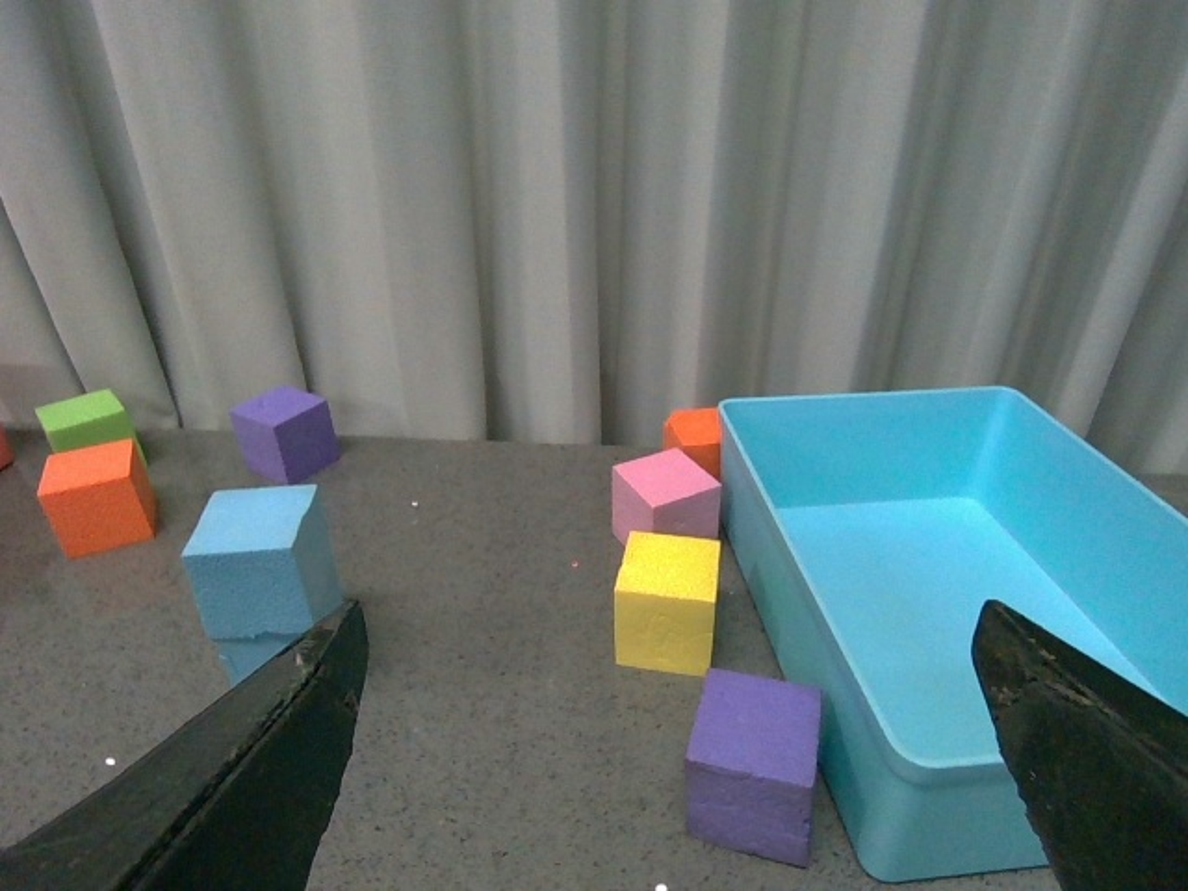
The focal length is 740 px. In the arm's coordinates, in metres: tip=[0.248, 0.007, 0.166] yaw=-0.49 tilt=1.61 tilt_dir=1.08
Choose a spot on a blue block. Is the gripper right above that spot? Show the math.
Blue block: at (257, 557)
Spot straight below the gripper: below the image
Error right in the image: about -0.189 m
Error up in the image: about 0.235 m
Image right, in the arm's axes = (cos(yaw), sin(yaw)) = (cos(-0.49), sin(-0.49)) = (0.882, -0.471)
Image up, in the arm's axes = (-sin(yaw), cos(yaw)) = (0.471, 0.882)
Move = error right * image right + error up * image up = -0.189 * (0.882, -0.471) + 0.235 * (0.471, 0.882) = (-0.056, 0.296) m
Target = tip + move = (0.248, 0.007) + (-0.056, 0.296) = (0.192, 0.303) m
Distance to move = sqrt((-0.056)^2 + 0.296^2) = 0.301 m
Lined up (within 0.02 m)? 0.301 >= 0.02, so no
